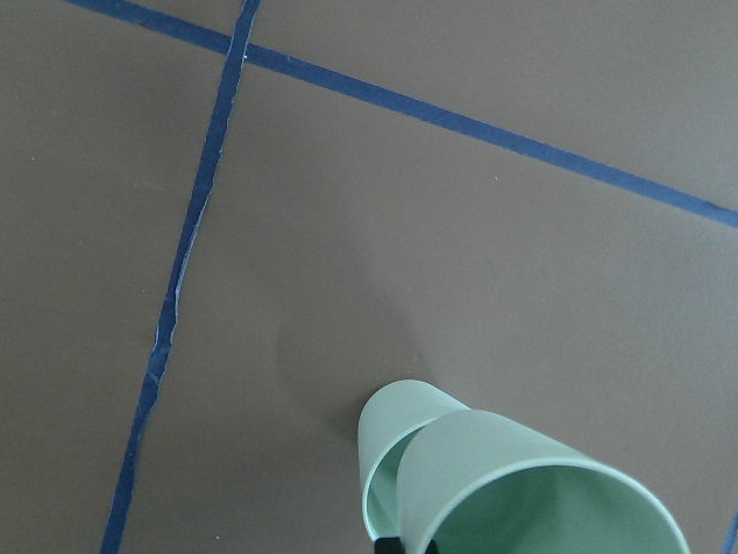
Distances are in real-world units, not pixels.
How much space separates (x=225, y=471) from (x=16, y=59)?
237 mm

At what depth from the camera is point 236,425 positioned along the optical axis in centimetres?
30.1

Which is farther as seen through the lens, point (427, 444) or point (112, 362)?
point (112, 362)

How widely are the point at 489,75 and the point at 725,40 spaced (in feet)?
0.496

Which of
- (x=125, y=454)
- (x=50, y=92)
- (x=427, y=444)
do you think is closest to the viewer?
(x=427, y=444)

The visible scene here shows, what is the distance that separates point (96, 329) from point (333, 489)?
0.521 ft

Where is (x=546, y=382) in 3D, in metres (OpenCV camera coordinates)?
(0.108, 0.064, 0.330)

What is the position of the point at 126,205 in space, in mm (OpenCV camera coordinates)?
(-124, -37, 277)

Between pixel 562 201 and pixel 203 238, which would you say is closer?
pixel 203 238

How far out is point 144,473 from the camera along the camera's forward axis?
0.970 feet

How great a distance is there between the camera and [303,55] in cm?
28.3

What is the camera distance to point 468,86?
300mm

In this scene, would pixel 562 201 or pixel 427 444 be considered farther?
pixel 562 201

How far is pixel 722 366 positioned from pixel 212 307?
32.2cm

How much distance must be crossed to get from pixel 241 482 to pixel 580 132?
27.9cm

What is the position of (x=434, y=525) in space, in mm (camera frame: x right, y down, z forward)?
(18, 70, 151)

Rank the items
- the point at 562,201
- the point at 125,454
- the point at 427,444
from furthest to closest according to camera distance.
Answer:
the point at 562,201 → the point at 125,454 → the point at 427,444

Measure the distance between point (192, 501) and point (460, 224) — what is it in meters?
0.217

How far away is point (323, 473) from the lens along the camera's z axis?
31.3 cm

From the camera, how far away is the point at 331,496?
12.43 inches

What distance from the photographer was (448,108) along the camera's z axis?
0.983ft

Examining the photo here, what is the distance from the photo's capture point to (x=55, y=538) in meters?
0.291

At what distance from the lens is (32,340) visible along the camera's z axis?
0.278 m
